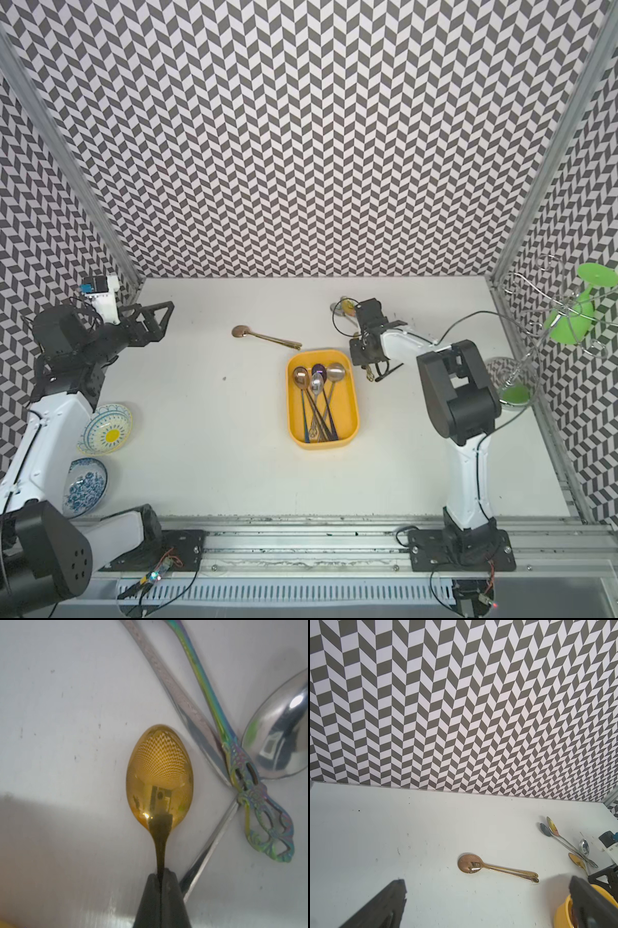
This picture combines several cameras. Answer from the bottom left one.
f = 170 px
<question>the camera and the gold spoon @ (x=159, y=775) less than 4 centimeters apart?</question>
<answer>Nope</answer>
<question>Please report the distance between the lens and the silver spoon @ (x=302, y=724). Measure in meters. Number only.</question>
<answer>0.089</answer>
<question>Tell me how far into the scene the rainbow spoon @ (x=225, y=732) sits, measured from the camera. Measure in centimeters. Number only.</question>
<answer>9.8</answer>
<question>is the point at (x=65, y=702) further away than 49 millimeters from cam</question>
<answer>Yep</answer>
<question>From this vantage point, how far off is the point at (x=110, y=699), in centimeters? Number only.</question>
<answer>10.0</answer>
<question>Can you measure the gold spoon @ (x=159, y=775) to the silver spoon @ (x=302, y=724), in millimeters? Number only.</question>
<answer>73</answer>
